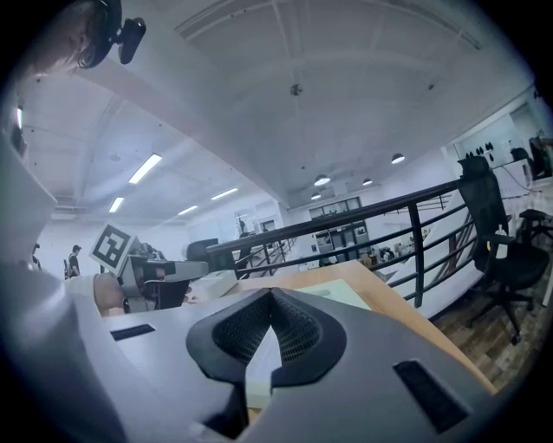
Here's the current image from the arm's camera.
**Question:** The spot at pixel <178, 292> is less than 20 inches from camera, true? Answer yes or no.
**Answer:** yes

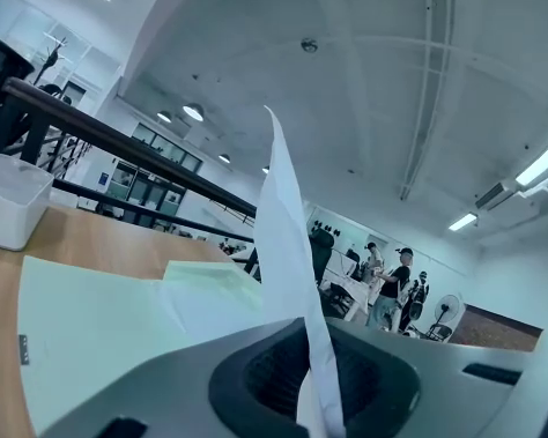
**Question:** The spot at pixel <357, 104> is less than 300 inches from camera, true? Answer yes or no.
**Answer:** yes

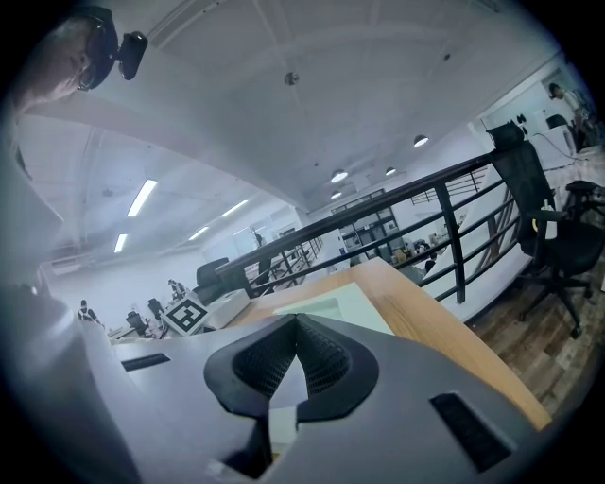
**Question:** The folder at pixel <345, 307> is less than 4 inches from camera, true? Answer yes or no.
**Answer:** no

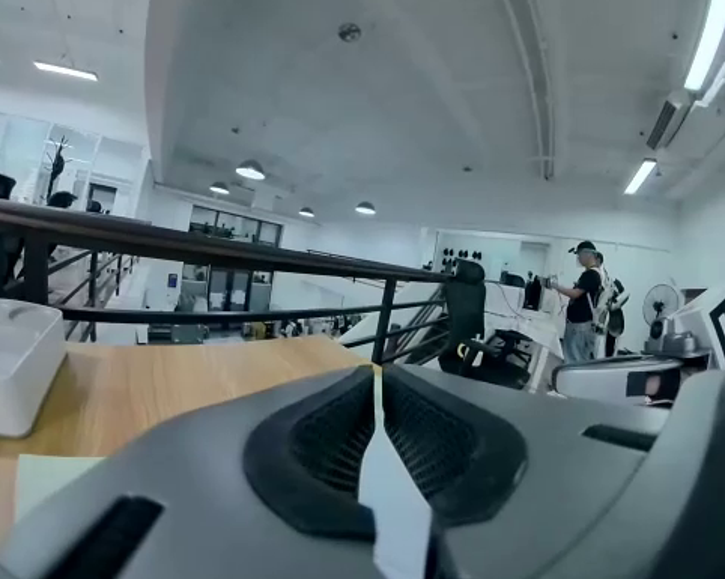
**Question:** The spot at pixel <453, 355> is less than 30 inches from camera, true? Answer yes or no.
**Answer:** no

